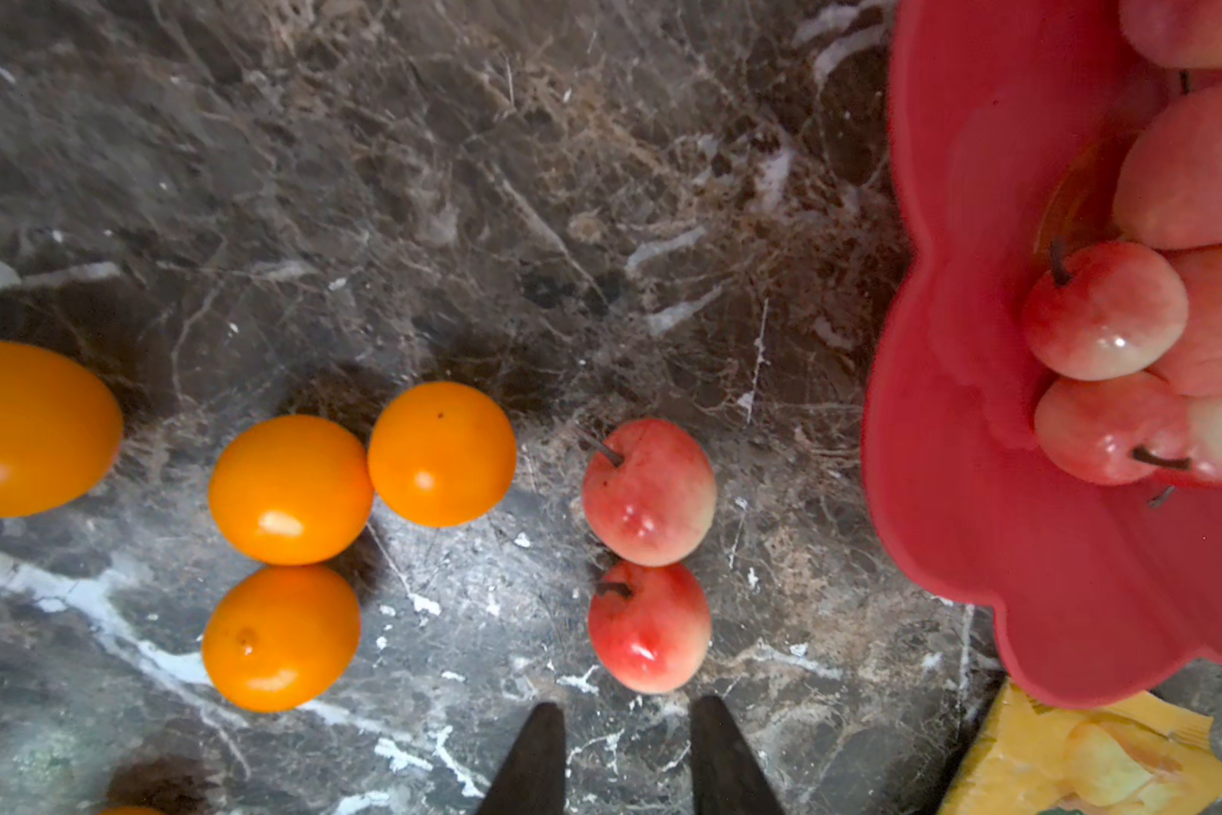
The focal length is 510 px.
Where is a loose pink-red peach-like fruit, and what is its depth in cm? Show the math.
Position in the image: (648, 625)
Edges: (588, 625), (711, 630)
Size in pixels = √((711 − 588)² + (630 − 625)²) = 123 px
Physical size ≈ 3.4 cm
Distance from the camera = focal length × physical size / size in pixels = 510 × 3.4 / 123 = 14.1 cm
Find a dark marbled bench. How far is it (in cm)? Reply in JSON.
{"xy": [374, 144], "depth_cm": 11.8}
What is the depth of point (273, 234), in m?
0.119
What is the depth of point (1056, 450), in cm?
16.4
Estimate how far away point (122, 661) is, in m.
0.140
